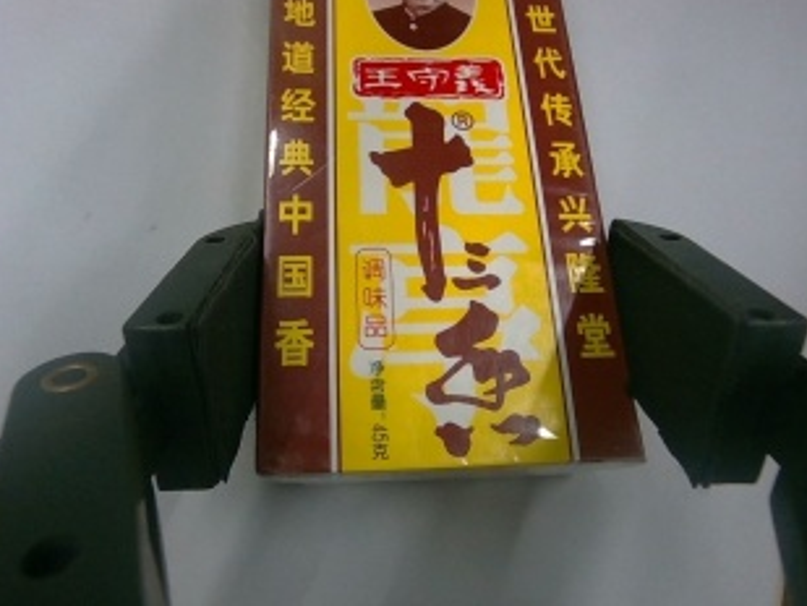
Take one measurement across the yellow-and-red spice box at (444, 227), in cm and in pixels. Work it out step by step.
Actual span ≈ 5.4 cm
Endpoints: (265, 227), (601, 227)
Apparent span = 601 - 265 = 336 px
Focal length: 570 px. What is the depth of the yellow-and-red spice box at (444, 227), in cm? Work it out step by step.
Distance = focal length × actual span / apparent span = 570 × 5.4 / 336 = 9.2 cm
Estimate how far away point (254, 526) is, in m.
0.10
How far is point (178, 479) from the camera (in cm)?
7.3
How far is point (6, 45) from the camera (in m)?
0.12
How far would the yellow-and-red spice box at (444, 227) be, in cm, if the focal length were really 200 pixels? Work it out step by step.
Distance = focal length × actual span / apparent span = 200 × 5.4 / 336 = 3.2 cm
